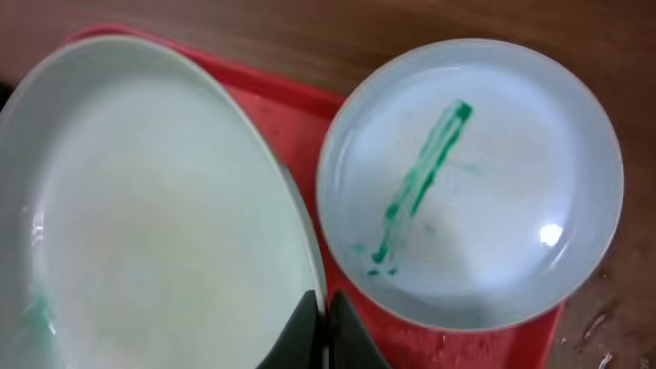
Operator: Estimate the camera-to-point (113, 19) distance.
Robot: It's roughly 26.4 cm from the lens.
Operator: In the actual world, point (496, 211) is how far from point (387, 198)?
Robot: Estimated: 7.5 cm.
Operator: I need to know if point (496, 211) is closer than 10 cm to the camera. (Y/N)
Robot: N
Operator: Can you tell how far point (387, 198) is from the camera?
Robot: I'd say 23.5 cm.
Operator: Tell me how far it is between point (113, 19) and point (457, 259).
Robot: It's about 32.3 cm.
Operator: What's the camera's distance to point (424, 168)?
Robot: The camera is 23.1 cm from point (424, 168).
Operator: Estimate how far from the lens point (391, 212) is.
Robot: Roughly 23.5 cm.
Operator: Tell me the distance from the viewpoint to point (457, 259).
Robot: 23.5 cm, roughly.
